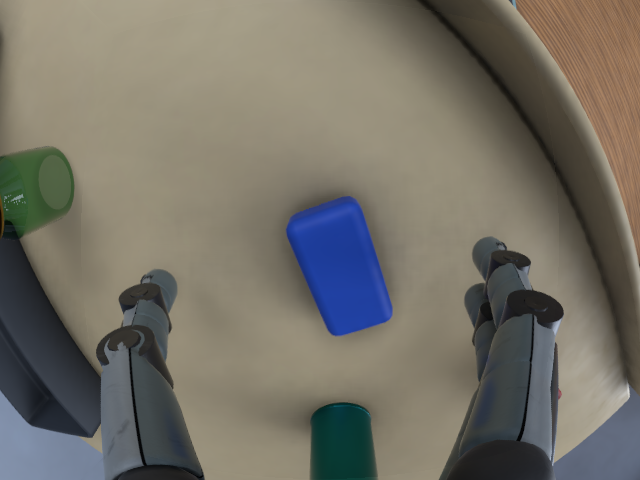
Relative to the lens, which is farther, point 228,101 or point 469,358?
point 469,358

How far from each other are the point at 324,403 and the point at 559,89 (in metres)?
0.229

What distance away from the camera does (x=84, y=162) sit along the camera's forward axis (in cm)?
13.6

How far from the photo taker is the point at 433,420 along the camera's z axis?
0.204m

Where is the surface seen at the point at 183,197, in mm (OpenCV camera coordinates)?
(-70, -22, 144)

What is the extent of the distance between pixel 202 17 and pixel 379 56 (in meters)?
0.088

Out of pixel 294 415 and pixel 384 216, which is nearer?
pixel 384 216

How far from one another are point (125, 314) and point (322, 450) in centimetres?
14.4

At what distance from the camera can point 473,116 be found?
129 mm

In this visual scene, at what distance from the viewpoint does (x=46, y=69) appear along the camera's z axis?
0.373 ft

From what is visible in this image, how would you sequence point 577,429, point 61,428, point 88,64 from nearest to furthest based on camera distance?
point 88,64, point 61,428, point 577,429

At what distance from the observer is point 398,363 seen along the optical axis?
180 millimetres

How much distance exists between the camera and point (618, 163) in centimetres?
91.4

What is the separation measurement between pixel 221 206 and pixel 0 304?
0.596ft

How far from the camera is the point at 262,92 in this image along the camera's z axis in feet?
0.417

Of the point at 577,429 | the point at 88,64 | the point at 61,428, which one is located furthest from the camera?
the point at 577,429

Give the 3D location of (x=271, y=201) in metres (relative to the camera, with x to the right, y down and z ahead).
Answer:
(-0.023, -0.019, 0.145)

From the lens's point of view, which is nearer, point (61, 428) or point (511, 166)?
point (511, 166)

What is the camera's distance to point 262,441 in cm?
21.4

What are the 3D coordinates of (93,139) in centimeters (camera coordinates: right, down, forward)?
(-12.8, -5.7, 13.2)

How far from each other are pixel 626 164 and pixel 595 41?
1.992 ft

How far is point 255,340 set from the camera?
0.174m

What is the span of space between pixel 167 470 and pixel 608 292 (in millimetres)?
295
